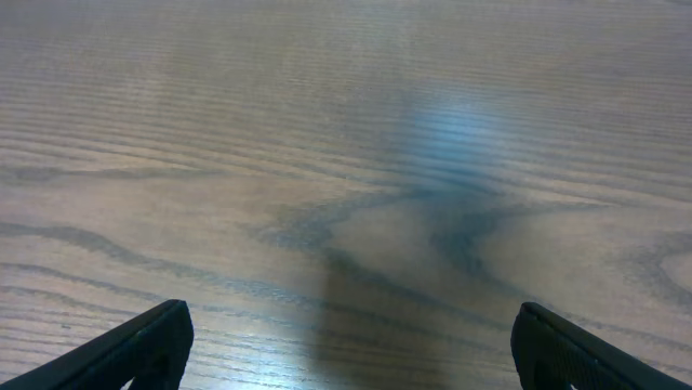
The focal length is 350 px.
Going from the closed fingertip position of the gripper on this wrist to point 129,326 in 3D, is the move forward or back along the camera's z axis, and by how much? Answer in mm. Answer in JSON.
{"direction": "back", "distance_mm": 20}

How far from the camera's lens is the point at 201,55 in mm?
281

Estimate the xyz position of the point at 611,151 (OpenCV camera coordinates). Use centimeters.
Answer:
(17.5, -3.0, 23.2)

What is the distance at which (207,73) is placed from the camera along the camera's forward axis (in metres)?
0.274

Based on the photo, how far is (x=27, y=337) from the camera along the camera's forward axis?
20.5 centimetres

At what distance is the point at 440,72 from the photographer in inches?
10.36

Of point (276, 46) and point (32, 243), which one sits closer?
point (32, 243)

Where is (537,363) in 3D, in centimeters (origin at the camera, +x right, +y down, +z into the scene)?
(4.5, 4.0, 8.2)

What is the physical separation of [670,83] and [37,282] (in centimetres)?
44.8

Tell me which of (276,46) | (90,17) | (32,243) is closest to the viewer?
(32,243)

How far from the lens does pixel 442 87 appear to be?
25.8cm

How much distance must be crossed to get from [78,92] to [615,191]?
0.395 meters

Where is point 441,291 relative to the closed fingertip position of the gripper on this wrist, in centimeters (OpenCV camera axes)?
(5.5, 2.2, 10.8)

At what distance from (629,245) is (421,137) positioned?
14.2cm

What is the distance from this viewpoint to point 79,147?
254 millimetres

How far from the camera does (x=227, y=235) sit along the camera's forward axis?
223 mm

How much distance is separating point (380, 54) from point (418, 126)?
71mm

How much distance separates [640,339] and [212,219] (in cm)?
25.8

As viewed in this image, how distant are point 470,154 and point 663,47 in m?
0.178

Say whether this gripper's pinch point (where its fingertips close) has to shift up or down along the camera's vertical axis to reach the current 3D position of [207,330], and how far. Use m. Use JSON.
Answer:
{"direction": "down", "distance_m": 0.044}

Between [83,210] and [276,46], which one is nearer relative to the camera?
[83,210]

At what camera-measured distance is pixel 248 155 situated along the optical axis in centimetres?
24.4

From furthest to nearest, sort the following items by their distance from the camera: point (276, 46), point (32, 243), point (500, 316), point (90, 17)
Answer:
point (90, 17) > point (276, 46) > point (32, 243) > point (500, 316)

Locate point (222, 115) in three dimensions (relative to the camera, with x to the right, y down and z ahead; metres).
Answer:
(-0.093, -0.059, 0.258)

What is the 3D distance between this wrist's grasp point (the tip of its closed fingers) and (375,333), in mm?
112

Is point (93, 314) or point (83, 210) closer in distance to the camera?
point (93, 314)

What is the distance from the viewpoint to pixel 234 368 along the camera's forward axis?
193 millimetres
